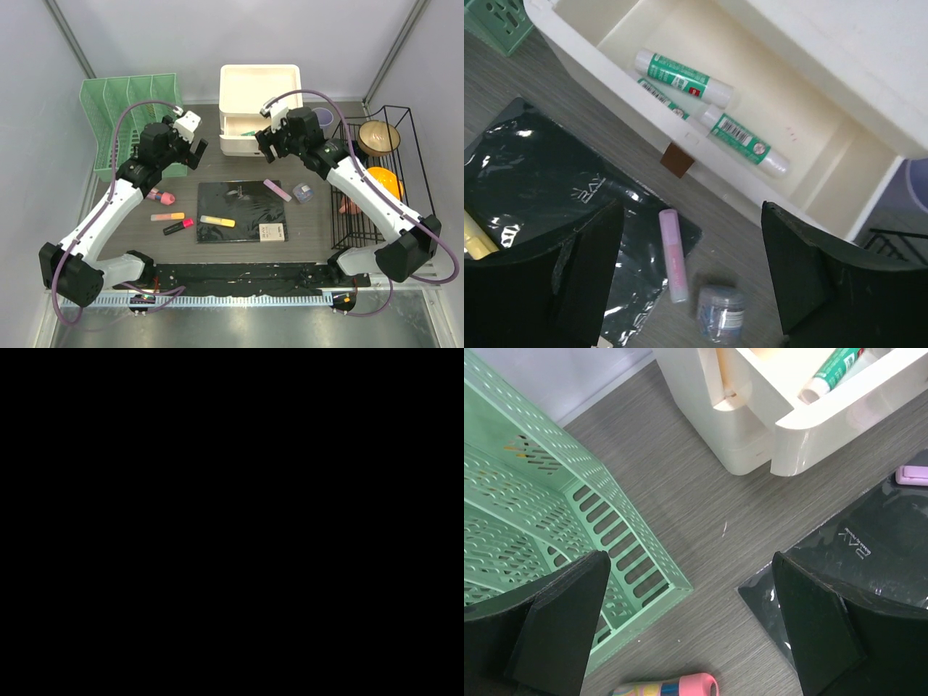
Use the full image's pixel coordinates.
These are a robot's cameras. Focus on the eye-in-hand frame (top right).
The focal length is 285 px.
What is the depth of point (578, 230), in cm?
9.9
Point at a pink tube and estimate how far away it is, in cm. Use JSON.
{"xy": [674, 253], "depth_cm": 36.2}
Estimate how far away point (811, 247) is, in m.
0.086
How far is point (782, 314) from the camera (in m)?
0.114
